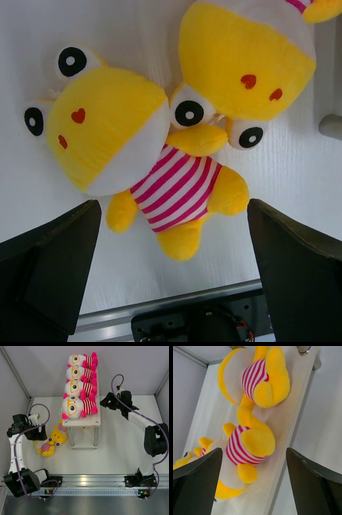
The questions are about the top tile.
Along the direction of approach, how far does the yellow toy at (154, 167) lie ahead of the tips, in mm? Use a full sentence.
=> The forward distance from the fingertips along the gripper's axis to the yellow toy at (154, 167) is 69 millimeters.
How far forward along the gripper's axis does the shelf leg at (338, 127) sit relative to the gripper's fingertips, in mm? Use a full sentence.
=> The approach depth from the fingertips to the shelf leg at (338, 127) is about 136 millimeters.
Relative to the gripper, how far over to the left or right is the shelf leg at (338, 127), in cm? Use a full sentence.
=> Taken left-right from the claw, the shelf leg at (338, 127) is located 16.9 centimeters to the right.
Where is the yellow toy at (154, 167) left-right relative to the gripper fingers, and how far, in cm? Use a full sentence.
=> Centering the tool tip on the yellow toy at (154, 167) calls for a sideways translation of 1.6 centimeters to the left.
